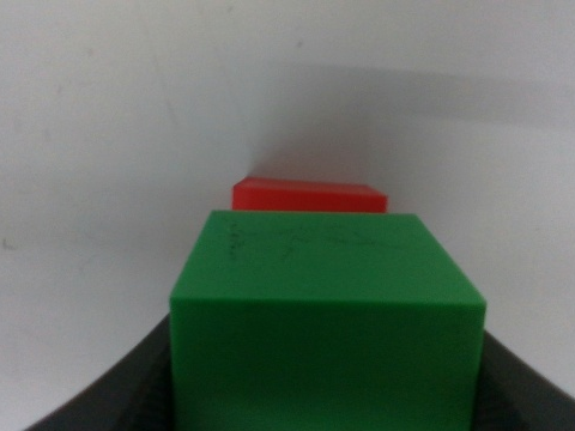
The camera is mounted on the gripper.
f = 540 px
I'd like the distance from the camera to pixel (459, 80). (Unit: millimeters)
211
Is pixel (74, 402) nearer to the camera than pixel (336, 267), or the other way round?
pixel (74, 402)
Please tell me the depth of pixel (165, 91) as seen from the camera. (Unit: millimeters)
211
What's the distance to pixel (373, 295) from the camera position? (Unit: millimeters)
91
pixel (358, 283) further than 200 mm from cam
No
From this vantage point, how far off is pixel (416, 337)? (Unit: millimeters)
91
